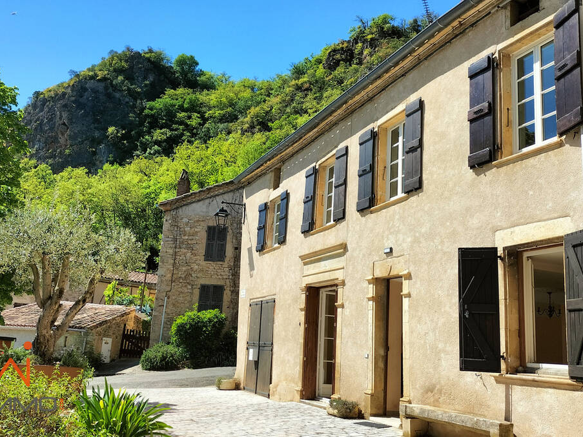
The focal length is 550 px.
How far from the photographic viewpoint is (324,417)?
8.46m

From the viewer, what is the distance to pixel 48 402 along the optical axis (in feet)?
16.8

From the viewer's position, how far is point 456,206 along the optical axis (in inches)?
283

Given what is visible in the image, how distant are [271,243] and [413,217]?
6.12m

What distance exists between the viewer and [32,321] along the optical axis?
2192 cm

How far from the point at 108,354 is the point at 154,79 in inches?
2245

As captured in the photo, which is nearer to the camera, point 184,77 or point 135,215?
point 135,215

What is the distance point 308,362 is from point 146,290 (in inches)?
1070

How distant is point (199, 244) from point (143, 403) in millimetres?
17072

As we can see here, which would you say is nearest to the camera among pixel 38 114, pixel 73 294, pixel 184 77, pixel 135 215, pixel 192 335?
pixel 192 335

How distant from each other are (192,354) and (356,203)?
41.6 feet

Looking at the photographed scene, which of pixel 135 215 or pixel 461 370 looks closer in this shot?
pixel 461 370

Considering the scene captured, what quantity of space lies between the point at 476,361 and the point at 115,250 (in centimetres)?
1156

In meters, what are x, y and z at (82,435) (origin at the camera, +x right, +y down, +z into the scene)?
(-1.95, 2.02, 4.97)

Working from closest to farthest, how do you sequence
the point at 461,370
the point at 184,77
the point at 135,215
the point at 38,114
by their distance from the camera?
the point at 461,370
the point at 135,215
the point at 38,114
the point at 184,77

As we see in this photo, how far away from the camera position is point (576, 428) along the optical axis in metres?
5.18

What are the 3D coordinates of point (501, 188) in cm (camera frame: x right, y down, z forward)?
(242, -34, 648)

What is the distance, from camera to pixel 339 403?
8516 mm

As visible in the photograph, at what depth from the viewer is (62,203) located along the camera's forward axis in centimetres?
3878

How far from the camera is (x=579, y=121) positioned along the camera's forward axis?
5490mm

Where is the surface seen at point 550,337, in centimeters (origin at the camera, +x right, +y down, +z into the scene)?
(318, 147, 695)

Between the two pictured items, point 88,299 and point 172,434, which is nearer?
point 172,434

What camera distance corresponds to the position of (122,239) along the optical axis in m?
15.3
